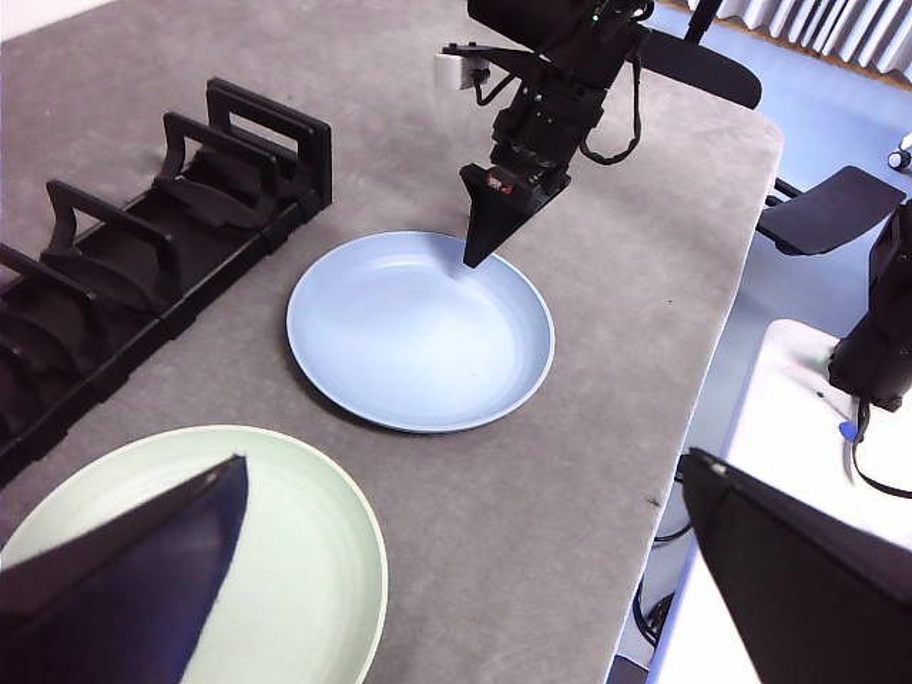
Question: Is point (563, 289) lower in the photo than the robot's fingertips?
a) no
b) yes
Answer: a)

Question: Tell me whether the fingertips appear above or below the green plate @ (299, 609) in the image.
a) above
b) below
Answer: a)

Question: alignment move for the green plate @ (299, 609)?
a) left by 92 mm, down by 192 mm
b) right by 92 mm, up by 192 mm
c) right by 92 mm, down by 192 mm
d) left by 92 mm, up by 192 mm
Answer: a)

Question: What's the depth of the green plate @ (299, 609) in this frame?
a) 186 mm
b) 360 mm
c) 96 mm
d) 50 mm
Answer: b)

